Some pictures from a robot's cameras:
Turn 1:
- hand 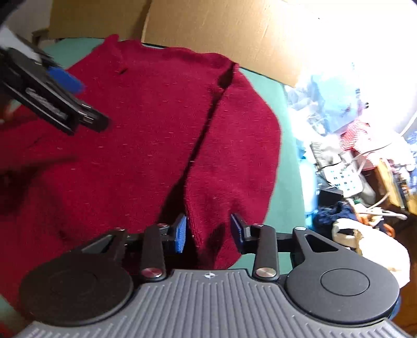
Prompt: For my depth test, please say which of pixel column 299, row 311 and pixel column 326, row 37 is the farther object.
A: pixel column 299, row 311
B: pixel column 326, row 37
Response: B

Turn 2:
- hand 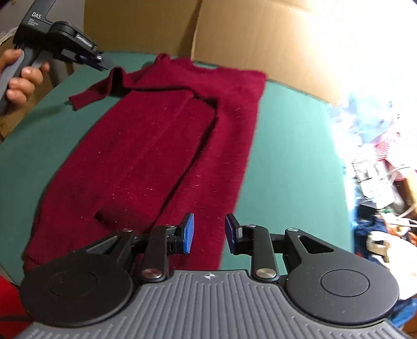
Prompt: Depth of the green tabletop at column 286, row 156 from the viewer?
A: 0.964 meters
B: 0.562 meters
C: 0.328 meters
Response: C

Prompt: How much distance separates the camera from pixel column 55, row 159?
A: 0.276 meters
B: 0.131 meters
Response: A

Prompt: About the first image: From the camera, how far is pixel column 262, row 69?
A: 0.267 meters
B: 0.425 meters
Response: B

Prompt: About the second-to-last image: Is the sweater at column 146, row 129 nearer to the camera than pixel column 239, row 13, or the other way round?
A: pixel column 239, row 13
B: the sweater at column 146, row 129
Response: B

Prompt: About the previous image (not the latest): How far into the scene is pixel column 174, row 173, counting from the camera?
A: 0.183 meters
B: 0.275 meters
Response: A

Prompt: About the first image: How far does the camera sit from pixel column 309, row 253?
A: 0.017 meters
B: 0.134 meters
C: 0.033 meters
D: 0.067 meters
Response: D

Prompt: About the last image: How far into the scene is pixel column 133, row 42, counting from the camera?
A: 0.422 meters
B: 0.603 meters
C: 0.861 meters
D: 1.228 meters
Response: A

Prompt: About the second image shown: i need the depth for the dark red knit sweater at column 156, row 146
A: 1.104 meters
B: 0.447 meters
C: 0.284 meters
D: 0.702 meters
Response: C

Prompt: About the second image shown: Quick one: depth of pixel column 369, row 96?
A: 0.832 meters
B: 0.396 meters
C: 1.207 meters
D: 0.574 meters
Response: B

